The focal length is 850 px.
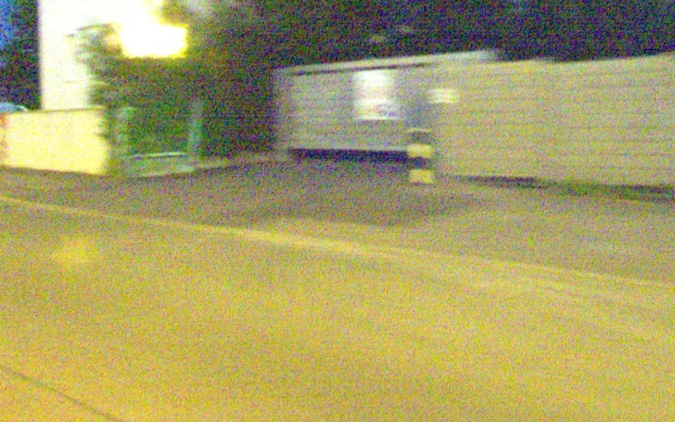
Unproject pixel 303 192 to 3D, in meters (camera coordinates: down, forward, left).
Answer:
(-0.29, 13.50, 0.49)

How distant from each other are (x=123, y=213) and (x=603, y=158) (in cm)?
691

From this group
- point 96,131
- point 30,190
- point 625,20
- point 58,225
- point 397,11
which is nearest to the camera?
point 58,225

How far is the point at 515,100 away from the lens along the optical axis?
13.8 metres

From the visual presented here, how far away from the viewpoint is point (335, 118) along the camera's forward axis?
68.9 feet

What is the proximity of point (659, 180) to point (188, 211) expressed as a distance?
6.81m

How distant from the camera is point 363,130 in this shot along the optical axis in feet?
66.3

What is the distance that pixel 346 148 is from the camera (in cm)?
2160

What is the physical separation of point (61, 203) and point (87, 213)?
1954 millimetres

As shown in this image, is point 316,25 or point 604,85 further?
point 316,25

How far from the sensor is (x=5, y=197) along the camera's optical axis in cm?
1558

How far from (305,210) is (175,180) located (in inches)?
231

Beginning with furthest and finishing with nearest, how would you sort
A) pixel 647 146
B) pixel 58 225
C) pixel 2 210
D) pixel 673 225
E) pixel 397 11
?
pixel 397 11 > pixel 2 210 > pixel 647 146 > pixel 58 225 > pixel 673 225

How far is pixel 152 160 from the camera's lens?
2093cm

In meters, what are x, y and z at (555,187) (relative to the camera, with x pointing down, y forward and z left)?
(-0.29, 11.98, -3.12)

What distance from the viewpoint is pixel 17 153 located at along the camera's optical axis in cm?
2546

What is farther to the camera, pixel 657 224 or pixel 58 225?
pixel 58 225

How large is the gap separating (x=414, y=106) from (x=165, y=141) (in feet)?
20.8

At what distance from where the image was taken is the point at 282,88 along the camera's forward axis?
73.3ft

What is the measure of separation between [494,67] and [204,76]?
30.6 ft

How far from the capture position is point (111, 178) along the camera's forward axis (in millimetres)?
18189

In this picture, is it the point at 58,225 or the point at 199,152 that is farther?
the point at 199,152

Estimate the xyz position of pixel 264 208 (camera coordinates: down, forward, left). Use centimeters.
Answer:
(-5, 1241, 97)
